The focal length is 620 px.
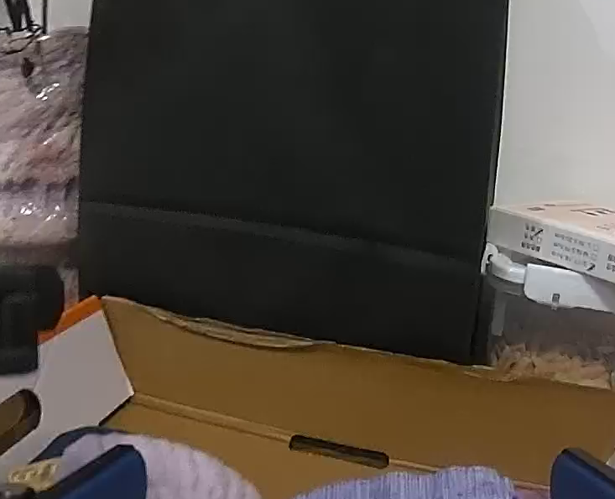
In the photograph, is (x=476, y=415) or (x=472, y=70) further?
(x=476, y=415)

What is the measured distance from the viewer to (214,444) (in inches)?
13.63

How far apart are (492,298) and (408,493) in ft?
0.447

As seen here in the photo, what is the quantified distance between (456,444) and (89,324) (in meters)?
0.225

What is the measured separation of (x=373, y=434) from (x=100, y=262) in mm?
202

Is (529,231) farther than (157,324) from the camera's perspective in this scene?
No

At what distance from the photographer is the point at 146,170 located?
363 mm

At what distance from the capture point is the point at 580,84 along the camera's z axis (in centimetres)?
36.9

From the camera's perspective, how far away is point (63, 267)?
1.383ft

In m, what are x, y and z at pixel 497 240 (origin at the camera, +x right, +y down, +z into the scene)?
(0.101, -0.006, 0.325)

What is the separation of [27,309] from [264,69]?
0.806 feet

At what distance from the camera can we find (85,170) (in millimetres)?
378

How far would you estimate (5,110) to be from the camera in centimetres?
36.9

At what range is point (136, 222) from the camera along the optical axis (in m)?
0.370

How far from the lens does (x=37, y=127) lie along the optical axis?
0.376 m

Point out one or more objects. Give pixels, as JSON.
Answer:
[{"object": "clear container", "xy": [585, 346]}]

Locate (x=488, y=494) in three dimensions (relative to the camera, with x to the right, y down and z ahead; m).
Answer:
(0.063, 0.085, 0.199)

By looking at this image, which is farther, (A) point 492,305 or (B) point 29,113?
(B) point 29,113
